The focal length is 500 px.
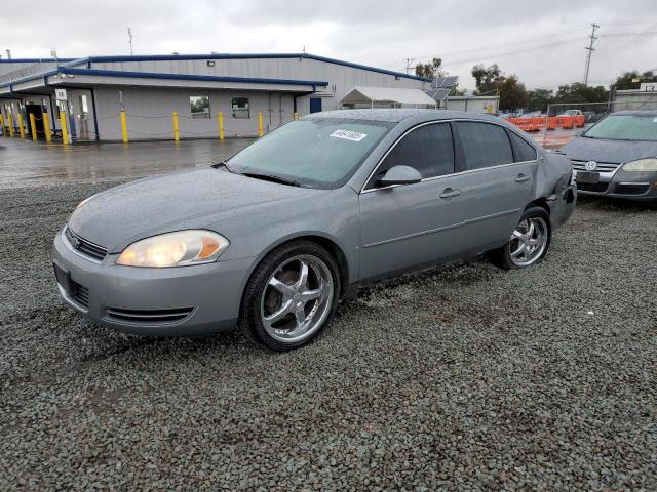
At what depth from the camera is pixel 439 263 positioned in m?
4.20

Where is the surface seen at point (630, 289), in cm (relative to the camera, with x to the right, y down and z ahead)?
(270, 39, 450)

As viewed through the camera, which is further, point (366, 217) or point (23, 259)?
point (23, 259)

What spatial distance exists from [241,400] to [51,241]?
13.5 feet

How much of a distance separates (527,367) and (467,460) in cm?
104

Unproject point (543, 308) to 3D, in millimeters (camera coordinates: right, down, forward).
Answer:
(1724, 498, 4047)

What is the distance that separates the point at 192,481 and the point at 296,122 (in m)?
3.27

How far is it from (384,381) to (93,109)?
85.9 ft

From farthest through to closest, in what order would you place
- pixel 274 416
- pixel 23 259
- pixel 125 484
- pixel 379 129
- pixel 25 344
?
pixel 23 259 → pixel 379 129 → pixel 25 344 → pixel 274 416 → pixel 125 484

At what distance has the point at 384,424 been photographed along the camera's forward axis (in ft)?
8.27

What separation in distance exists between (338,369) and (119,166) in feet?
40.9

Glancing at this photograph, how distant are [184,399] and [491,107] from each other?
1709 inches

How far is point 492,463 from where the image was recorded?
2.26 meters

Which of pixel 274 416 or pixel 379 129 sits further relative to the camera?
pixel 379 129

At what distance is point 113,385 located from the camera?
111 inches

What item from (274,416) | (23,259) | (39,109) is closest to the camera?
(274,416)

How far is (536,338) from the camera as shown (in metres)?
3.50

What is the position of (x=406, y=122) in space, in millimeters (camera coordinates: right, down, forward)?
(603, -962, 3924)

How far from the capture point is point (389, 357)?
10.5 feet

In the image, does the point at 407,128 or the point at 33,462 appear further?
the point at 407,128

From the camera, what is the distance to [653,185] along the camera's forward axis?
7660mm

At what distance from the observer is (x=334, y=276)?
3.39 m

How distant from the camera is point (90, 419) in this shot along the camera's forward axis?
252cm
